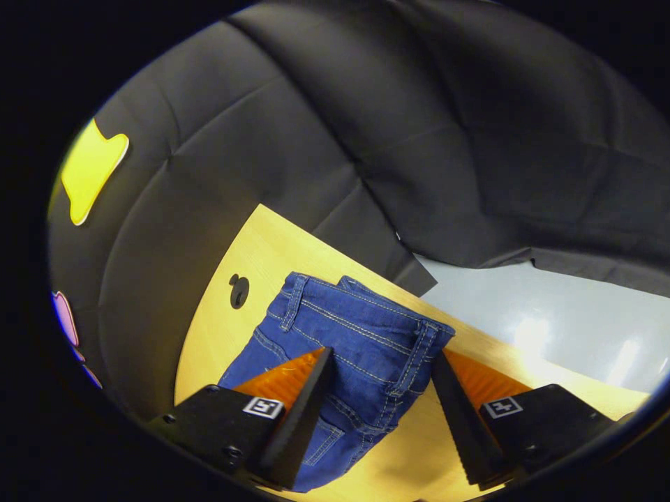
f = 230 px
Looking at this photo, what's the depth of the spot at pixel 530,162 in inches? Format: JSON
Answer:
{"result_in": 10.9}
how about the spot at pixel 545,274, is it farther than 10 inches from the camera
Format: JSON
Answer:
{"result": true}
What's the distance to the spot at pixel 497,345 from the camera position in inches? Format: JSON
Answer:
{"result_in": 4.5}
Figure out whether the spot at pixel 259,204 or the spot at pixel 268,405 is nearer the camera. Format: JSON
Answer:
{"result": "spot at pixel 268,405"}
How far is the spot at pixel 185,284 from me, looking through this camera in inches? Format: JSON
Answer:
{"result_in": 14.6}
